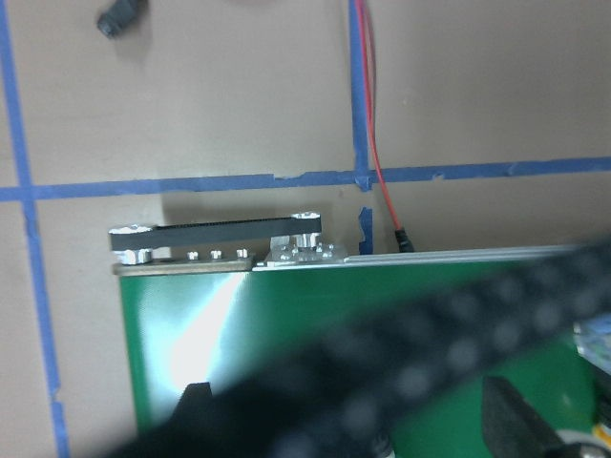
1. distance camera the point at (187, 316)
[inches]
10.0 in
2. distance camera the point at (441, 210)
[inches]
12.5 in
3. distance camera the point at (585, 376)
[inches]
10.3 in
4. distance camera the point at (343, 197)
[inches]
12.4 in
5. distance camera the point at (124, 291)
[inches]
10.0 in
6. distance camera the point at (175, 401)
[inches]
10.3 in
